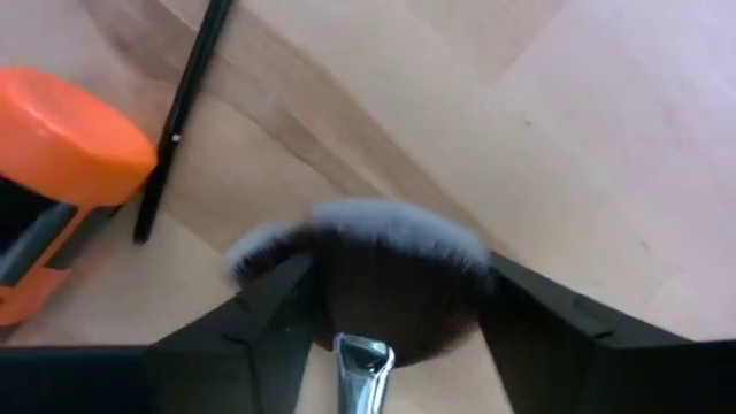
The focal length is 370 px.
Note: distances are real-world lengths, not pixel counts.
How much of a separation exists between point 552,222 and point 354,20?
8.0 centimetres

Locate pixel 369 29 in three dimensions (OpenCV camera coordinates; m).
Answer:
(0.001, -0.046, 0.098)

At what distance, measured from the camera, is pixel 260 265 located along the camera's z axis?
0.10m

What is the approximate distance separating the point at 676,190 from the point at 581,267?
0.119 ft

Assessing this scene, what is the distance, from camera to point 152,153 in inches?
3.44

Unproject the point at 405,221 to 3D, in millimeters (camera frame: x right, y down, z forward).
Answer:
(10, 4, 97)

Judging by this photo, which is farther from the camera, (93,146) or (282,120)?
(282,120)

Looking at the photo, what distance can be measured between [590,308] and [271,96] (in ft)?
0.29

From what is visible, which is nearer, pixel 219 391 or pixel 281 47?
pixel 219 391

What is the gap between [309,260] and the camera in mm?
96

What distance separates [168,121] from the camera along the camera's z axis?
0.319ft

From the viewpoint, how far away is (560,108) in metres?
0.10

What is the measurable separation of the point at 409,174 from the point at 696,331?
10.6cm

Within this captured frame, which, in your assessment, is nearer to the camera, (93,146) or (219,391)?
(219,391)

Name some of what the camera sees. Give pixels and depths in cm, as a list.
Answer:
- thin black brush (178, 114): 9.6 cm
- orange-capped tube (58, 184): 7.3 cm
- fan brush (385, 271): 9.5 cm

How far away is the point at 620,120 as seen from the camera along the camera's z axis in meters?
0.11

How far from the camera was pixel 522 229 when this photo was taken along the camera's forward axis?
110 mm

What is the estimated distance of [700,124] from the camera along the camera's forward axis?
0.353ft
